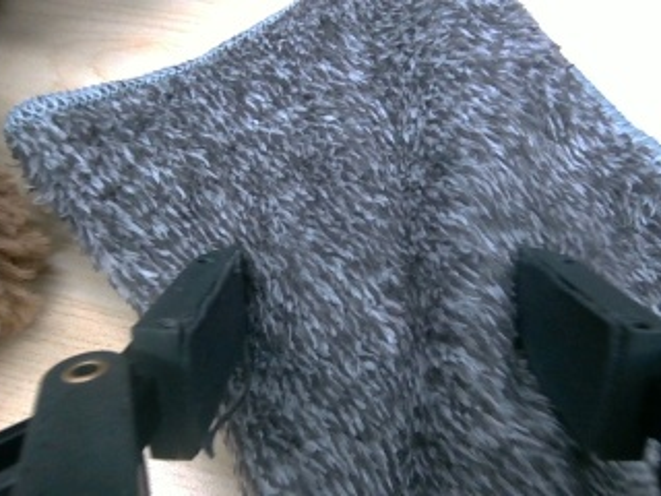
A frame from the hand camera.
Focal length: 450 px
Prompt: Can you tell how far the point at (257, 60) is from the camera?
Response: Roughly 105 millimeters.

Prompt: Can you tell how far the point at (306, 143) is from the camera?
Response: Roughly 98 millimeters.

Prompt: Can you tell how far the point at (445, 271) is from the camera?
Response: Roughly 87 millimeters.

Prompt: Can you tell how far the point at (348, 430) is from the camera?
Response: Roughly 80 millimeters.

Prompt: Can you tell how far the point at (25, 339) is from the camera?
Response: Roughly 111 millimeters.

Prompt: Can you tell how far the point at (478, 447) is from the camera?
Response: Roughly 77 millimeters.

